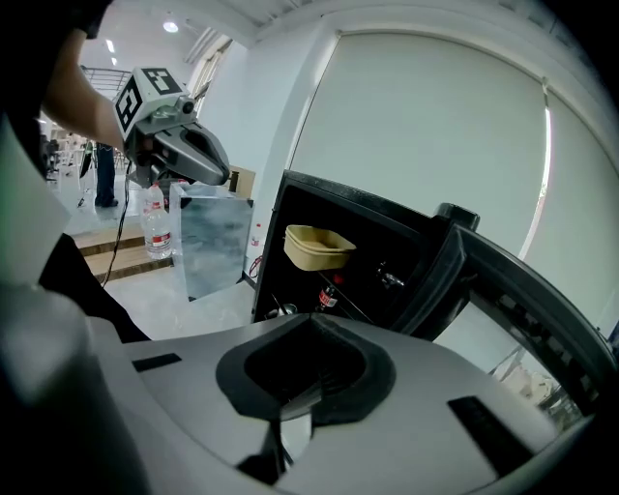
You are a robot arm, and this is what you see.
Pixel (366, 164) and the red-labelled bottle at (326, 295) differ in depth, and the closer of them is the red-labelled bottle at (326, 295).
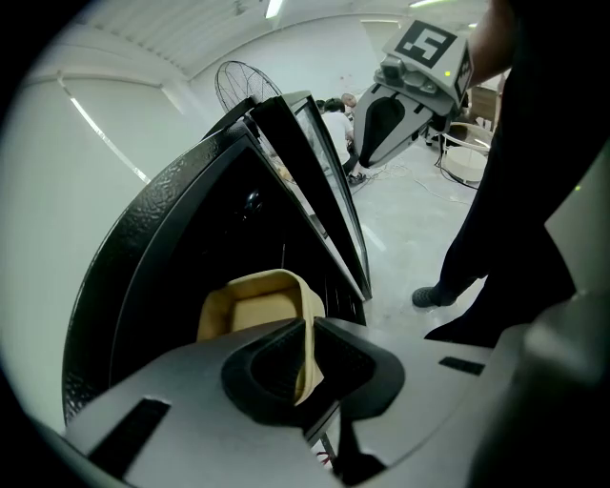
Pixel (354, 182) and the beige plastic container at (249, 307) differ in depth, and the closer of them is the beige plastic container at (249, 307).
